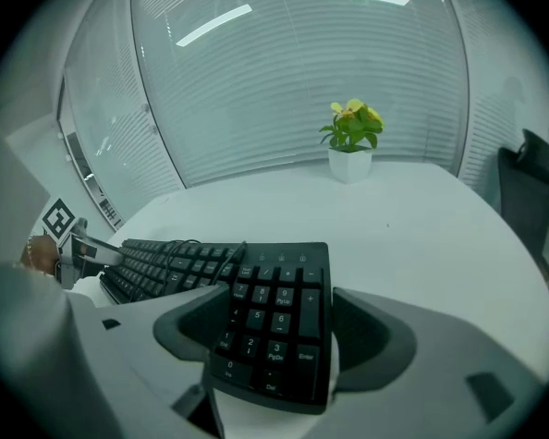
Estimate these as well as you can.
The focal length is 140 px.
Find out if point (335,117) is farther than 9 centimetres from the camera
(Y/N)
Y.
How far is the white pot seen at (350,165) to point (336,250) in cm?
~17.3 centimetres.
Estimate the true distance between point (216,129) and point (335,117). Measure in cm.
~35.3 centimetres.
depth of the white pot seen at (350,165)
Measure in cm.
~23.4 centimetres.
